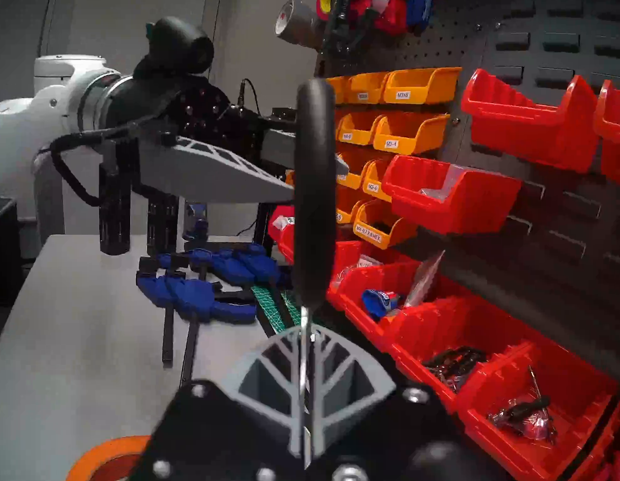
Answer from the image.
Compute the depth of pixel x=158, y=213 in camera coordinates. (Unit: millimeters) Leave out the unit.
637

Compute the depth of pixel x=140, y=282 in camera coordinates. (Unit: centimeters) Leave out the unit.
53

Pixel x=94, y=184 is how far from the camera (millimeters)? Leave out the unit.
1679

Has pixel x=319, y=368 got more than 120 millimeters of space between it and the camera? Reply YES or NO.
NO

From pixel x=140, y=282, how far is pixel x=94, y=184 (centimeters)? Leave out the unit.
156

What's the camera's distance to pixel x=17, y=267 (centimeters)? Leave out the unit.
162

